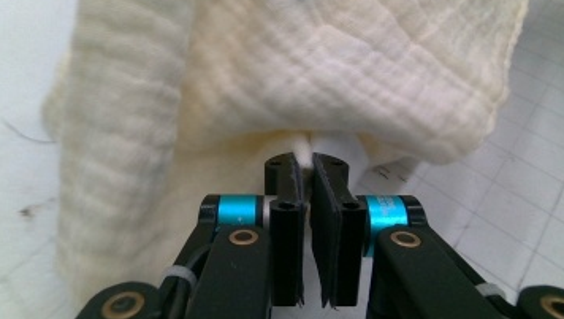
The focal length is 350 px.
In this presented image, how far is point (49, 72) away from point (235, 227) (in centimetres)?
16.4

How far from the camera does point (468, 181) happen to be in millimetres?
152

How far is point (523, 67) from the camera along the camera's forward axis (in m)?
0.195

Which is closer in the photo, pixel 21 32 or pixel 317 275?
pixel 317 275

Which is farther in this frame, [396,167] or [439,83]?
[396,167]

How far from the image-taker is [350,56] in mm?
105

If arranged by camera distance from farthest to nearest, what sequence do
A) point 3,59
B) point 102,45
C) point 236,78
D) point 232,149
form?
1. point 3,59
2. point 232,149
3. point 236,78
4. point 102,45

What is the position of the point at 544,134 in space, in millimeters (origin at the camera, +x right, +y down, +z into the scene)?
(126, -12, 169)

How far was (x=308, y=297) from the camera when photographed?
4.80 inches

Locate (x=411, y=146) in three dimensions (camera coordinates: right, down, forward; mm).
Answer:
(45, -4, 122)

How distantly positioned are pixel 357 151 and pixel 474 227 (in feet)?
0.187

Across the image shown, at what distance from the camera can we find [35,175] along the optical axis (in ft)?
0.469

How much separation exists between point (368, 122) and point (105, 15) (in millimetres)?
79

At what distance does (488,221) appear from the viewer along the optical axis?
14.2cm

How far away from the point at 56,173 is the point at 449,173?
17.1cm

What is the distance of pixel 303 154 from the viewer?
4.20 inches

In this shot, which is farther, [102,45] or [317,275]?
[317,275]

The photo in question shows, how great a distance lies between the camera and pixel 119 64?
0.272 feet

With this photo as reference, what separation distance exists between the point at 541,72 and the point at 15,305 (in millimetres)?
267

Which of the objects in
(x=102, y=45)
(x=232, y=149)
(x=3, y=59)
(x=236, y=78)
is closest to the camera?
(x=102, y=45)

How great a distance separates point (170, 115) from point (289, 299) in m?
0.057

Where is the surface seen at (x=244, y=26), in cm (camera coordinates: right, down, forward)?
(-1.1, -3.9, 10.1)

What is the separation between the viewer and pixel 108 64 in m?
0.082
